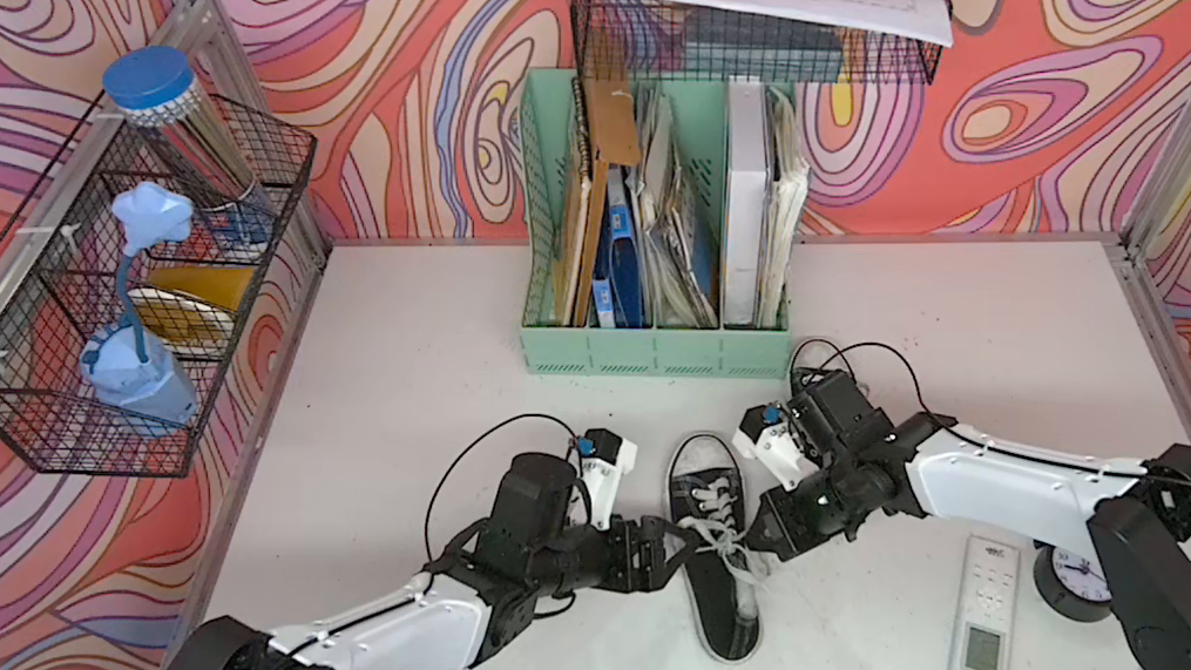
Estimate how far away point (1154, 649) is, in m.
0.503
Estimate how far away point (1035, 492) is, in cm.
56.7
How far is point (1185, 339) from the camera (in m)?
1.171
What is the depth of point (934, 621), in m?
0.888
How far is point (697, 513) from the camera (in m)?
0.933
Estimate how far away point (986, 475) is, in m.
0.608
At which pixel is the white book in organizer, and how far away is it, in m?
(738, 309), 1.100 m
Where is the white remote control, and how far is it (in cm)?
(981, 631), 85.8 cm
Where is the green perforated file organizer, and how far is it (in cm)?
(547, 347), 104.0 cm
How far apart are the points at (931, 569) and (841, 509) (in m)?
0.200
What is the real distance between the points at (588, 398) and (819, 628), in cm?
38.7
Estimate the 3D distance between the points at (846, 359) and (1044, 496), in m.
0.502
